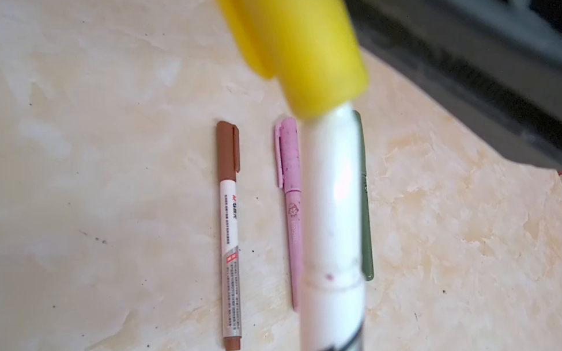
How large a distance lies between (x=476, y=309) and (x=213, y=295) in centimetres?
25.6

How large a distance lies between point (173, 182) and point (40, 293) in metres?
0.088

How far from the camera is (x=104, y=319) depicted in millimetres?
207

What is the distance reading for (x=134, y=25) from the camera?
28.5 cm

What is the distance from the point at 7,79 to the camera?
0.234 metres

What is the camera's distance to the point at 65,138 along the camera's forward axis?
0.235 meters

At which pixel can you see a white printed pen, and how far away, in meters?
[332, 243], 0.053 meters

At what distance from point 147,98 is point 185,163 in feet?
0.149

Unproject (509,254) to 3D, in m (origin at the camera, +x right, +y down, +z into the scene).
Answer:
(0.255, 0.082, 0.397)

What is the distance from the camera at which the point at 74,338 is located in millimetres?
198

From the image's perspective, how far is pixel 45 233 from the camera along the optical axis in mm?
212

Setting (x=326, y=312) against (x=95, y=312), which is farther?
(x=95, y=312)

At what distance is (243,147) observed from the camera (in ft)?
0.946

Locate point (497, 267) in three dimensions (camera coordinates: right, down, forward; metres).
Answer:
(0.231, 0.091, 0.379)

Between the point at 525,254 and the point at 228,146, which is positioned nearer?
the point at 228,146

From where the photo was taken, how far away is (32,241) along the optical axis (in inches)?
8.19

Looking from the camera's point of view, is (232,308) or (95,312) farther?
(232,308)

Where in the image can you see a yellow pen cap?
[292,4]
